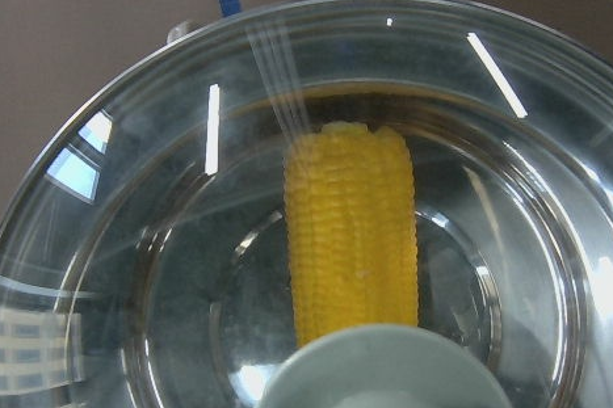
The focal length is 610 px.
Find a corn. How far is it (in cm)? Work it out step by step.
Position in the image: (349, 188)
Edge pixels: (287, 236), (414, 228)
Size in the image = sqrt((414 - 287)**2 + (236 - 228)**2) = 127 px
True size ~ 4.9 cm
Depth = focal length * true size / size in the image = 610 * 4.9 / 127 = 23.5 cm
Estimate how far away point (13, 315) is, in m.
0.189
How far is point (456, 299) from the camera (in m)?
0.288
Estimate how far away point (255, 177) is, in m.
0.251
